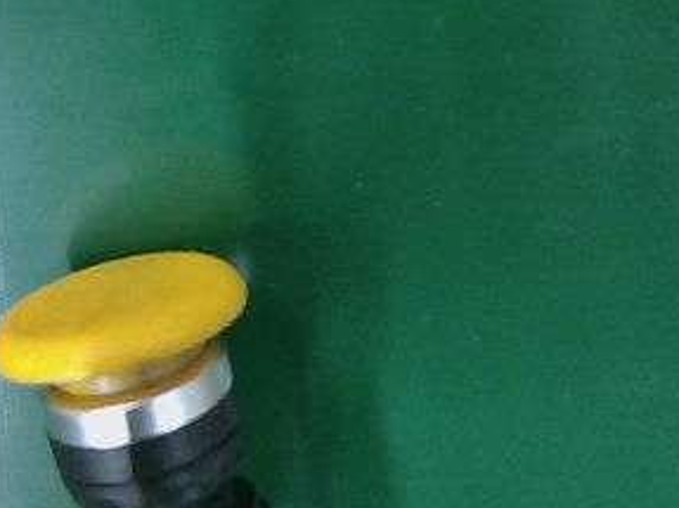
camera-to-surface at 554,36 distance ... 172 mm.
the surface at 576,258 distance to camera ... 185 mm.
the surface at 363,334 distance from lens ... 189 mm.
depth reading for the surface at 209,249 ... 183 mm.
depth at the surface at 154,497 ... 163 mm.
